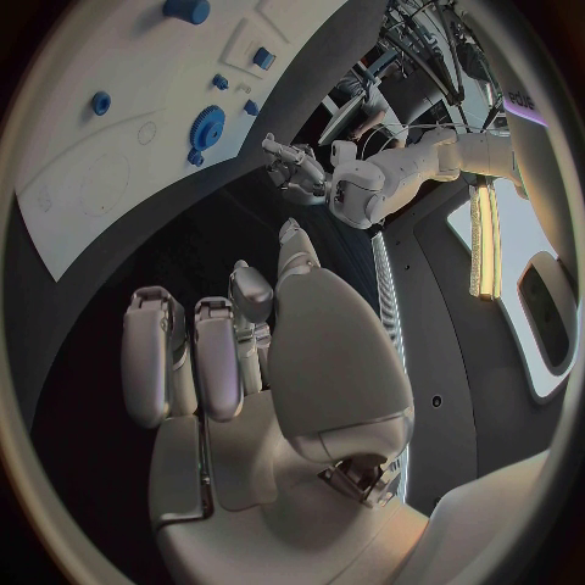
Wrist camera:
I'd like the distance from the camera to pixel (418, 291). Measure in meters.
1.616 meters
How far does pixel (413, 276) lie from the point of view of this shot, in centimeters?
177.2 centimeters
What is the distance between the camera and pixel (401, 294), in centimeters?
180.8 centimeters
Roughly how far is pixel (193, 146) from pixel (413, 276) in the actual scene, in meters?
2.382 meters
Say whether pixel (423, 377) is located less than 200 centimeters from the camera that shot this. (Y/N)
Y
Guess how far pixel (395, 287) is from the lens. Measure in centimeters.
194.2 centimeters
